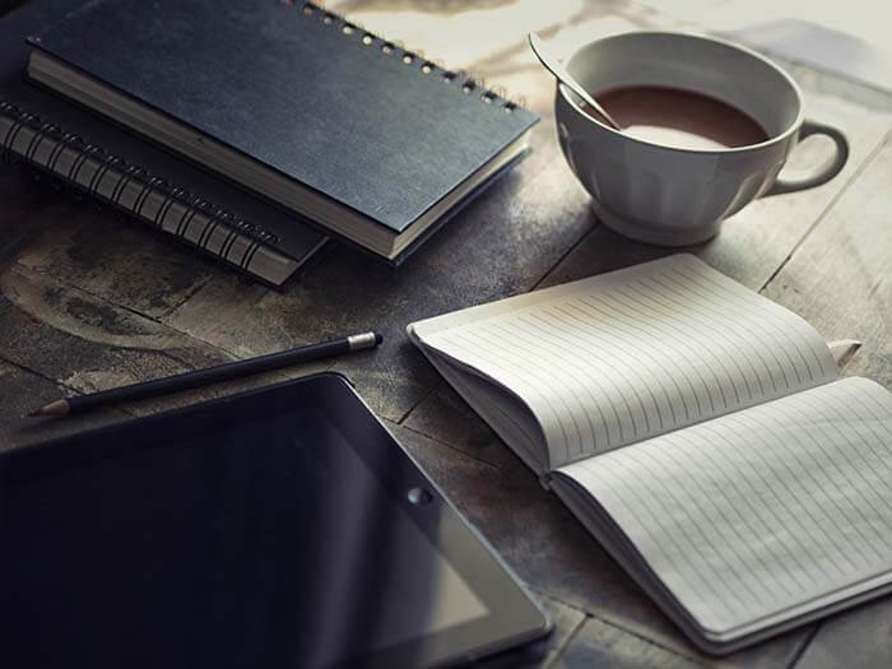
Is the pencil out past 42cm from the camera? (yes/no)
=> Yes.
Is the white ceramic cup located at (672,172) out past 230cm from the camera? (yes/no)
=> No.
Is the metal spoon out past 60cm from the camera? (yes/no)
=> Yes.
Is the spot at (163,422) out past 180cm from the camera? (yes/no)
=> No.
Is the spot at (274,237) out past 50cm from the camera? (yes/no)
=> Yes.
Is the spot at (816,353) out past 70cm from the camera? (yes/no)
=> Yes.
Looking at this photo, what's the depth of the spot at (284,231)? Use a full sentence.
=> The spot at (284,231) has a depth from the camera of 94.7cm.
